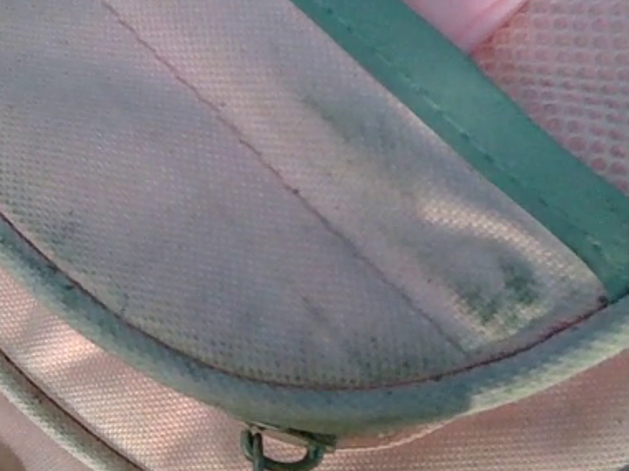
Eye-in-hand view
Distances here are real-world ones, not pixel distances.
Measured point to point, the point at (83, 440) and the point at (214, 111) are 6.1 centimetres apart.
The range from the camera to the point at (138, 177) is 9.2 centimetres.
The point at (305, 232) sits 9.0 centimetres from the camera.
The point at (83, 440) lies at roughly 10.8 centimetres from the camera.
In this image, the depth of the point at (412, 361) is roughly 8.5 centimetres.
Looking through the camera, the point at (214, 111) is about 9.4 centimetres away.
